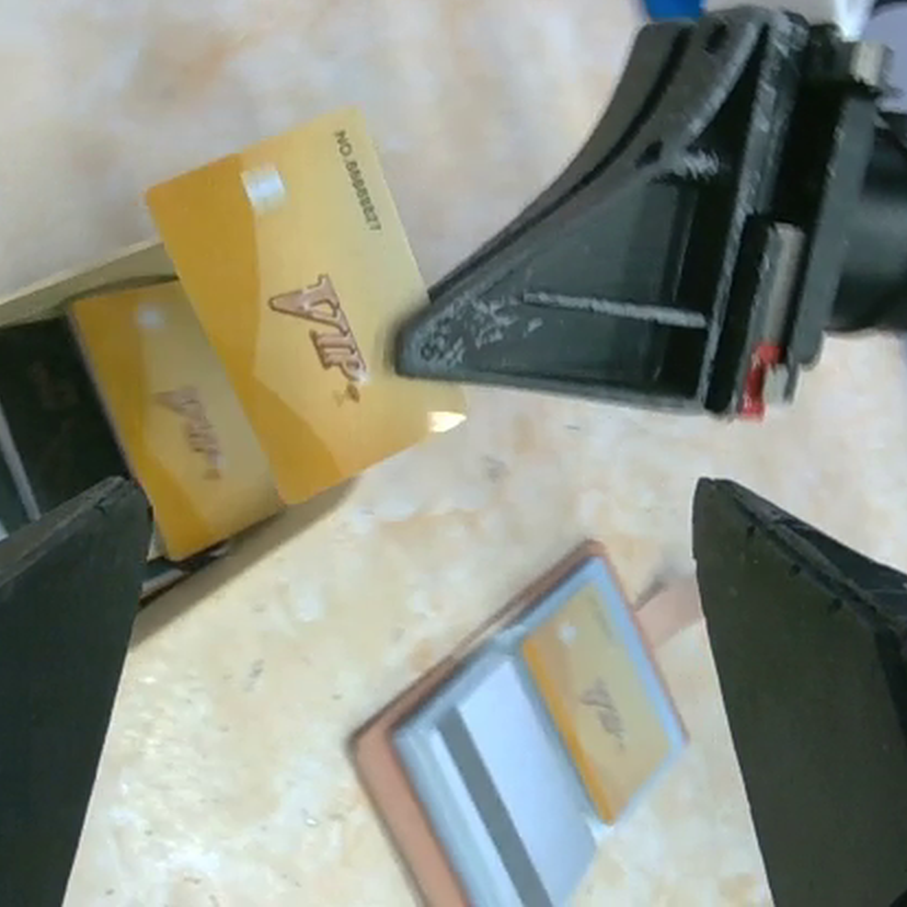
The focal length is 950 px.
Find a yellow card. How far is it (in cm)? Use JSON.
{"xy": [583, 671], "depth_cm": 39.2}
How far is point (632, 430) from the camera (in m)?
0.472
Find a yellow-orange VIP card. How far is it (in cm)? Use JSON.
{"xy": [274, 222], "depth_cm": 21.6}
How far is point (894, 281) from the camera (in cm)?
25.2
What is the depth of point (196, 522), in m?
0.296
